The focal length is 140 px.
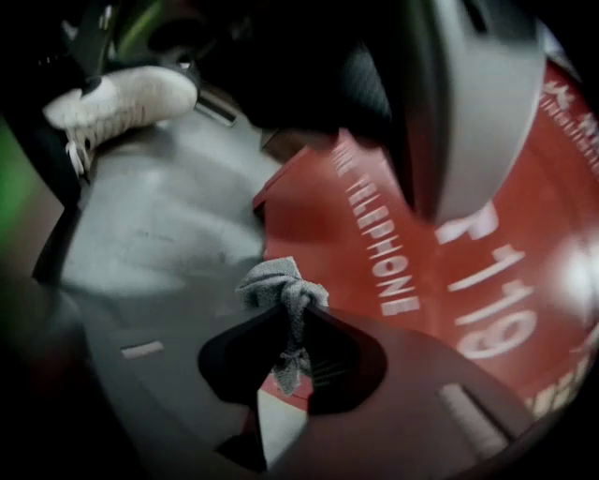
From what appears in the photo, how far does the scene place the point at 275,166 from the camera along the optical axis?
0.400 metres

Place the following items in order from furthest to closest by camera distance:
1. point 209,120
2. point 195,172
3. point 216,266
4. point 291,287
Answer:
point 209,120, point 195,172, point 216,266, point 291,287

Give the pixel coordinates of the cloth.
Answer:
(281, 286)

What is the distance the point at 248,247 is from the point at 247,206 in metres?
0.086

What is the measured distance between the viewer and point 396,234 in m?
0.097

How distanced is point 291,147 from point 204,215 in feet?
1.046

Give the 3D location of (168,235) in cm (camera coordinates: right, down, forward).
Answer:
(-16.7, 0.1, 14.5)

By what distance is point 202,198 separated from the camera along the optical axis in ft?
0.662

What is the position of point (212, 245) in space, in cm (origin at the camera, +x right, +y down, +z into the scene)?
(-12.3, 1.5, 18.8)

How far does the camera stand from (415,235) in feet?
0.285

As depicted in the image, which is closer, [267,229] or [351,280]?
[351,280]

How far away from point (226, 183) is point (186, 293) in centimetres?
20.5

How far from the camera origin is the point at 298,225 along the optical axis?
0.175 meters

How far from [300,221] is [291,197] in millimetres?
46

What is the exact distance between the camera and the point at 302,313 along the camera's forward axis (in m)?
0.100

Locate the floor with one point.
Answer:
(153,225)

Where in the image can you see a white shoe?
(122, 98)

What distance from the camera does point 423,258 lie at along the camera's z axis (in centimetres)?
8.0

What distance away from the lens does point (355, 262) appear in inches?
4.53
